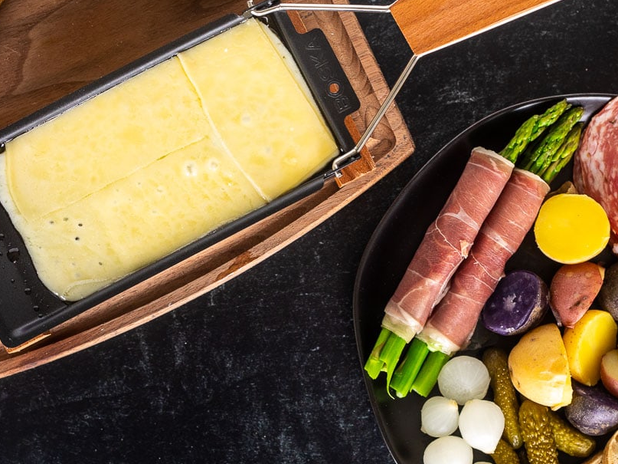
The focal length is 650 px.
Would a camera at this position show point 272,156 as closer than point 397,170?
Yes

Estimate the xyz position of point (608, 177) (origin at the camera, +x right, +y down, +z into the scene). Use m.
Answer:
(0.96, -0.17, 2.02)

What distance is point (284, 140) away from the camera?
1.67 metres

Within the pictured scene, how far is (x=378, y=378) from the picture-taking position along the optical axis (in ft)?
7.17

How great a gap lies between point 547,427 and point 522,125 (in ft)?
3.23

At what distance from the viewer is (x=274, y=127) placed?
1671 millimetres

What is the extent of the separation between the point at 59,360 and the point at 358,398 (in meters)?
1.05

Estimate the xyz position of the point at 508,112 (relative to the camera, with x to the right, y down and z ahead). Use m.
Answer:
(0.65, -0.39, 2.05)

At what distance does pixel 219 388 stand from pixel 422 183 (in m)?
1.01

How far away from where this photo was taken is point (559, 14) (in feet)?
7.29

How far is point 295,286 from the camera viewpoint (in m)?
2.29

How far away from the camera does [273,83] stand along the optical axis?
5.48 feet

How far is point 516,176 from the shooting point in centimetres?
209

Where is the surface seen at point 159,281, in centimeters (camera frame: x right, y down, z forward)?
(-46, 15, 201)

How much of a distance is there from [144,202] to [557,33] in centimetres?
154

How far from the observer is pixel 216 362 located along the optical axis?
2310mm

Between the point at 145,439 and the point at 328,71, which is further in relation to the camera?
the point at 145,439

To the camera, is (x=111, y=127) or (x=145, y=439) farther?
(x=145, y=439)

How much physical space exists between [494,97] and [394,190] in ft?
1.58

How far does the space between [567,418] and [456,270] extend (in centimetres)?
60

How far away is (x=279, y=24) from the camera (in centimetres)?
168
